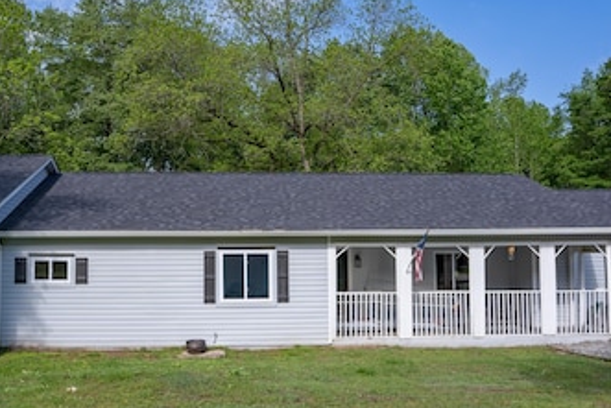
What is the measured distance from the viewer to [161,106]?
887 inches

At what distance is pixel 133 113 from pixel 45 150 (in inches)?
186

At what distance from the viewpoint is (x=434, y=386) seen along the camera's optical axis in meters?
8.85

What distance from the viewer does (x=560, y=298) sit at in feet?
48.3

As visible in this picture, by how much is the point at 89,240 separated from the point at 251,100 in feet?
43.8

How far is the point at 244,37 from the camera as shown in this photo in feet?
80.9

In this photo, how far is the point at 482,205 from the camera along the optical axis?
15.1m

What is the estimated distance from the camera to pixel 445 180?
17250 mm

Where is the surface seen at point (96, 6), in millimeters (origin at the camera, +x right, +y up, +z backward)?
(-10627, 10048, -29890)

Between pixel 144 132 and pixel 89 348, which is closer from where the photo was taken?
pixel 89 348

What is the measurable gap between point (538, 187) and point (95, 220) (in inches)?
448

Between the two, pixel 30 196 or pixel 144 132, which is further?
pixel 144 132

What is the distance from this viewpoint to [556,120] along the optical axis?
42.0 meters

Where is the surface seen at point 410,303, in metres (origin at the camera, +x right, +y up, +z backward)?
(2.23, -2.19, -13.61)

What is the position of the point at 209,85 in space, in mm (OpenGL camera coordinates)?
(-3736, 4523, -23056)

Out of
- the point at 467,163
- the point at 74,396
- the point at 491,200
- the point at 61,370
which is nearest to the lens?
the point at 74,396

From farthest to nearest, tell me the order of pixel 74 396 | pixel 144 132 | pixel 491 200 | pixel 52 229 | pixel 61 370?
pixel 144 132 > pixel 491 200 > pixel 52 229 > pixel 61 370 > pixel 74 396

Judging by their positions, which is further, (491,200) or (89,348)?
(491,200)

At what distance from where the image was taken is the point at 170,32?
24098mm

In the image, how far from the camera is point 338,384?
29.1ft

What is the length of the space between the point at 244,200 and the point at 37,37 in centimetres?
1939

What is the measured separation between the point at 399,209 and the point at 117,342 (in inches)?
277

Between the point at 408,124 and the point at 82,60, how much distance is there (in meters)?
15.8
